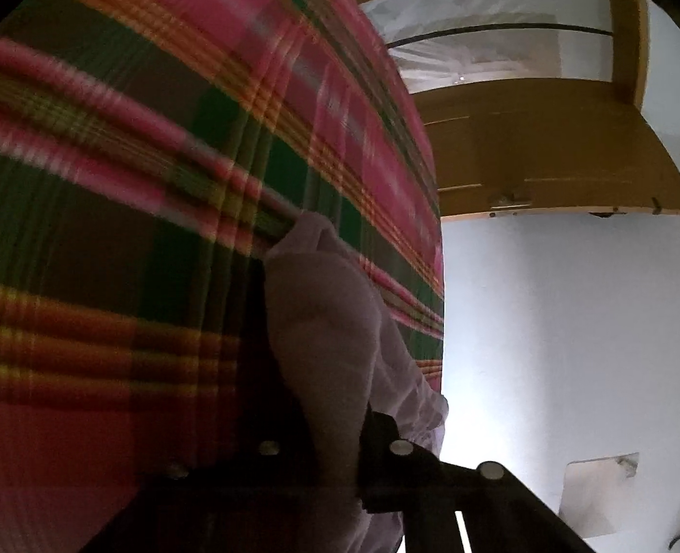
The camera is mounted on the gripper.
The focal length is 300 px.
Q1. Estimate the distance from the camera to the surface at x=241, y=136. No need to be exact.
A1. 13 centimeters.

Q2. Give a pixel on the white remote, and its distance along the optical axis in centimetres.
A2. No white remote in view.

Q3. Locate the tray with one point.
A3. Tray not found.

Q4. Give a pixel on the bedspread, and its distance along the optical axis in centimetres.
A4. x=121, y=189, 8 centimeters

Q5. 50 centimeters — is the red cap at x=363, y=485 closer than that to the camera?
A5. Not found.

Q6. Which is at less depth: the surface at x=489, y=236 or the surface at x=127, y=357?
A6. The surface at x=127, y=357.

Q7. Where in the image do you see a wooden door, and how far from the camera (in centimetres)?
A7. x=555, y=150, 101 centimeters

